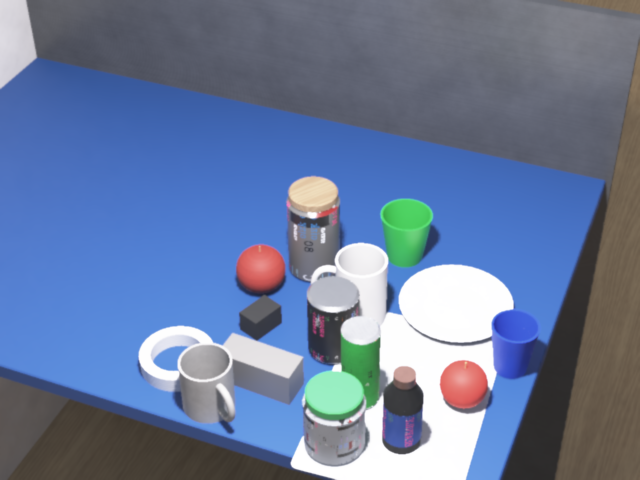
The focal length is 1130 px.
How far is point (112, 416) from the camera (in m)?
2.742
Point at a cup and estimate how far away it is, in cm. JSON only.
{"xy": [513, 341], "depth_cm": 154.7}
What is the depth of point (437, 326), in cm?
167.7
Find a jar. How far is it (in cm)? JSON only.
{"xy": [312, 226], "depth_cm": 169.2}
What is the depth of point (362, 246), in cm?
166.5
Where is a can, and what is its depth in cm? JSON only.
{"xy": [362, 354], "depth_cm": 148.7}
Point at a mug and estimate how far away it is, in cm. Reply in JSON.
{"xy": [210, 393], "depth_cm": 150.9}
